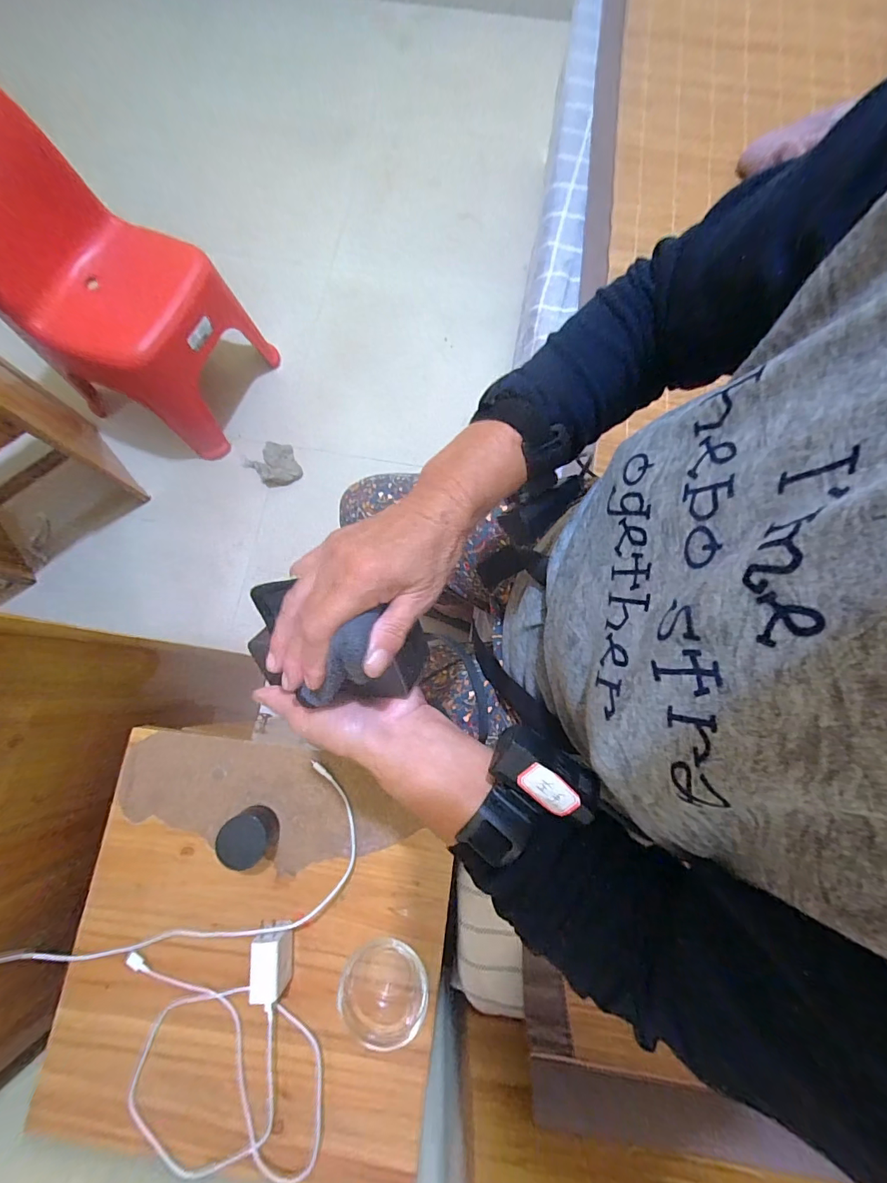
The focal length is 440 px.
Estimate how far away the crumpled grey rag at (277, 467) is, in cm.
115.0
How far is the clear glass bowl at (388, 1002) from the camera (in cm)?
45.4
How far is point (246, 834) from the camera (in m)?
0.46
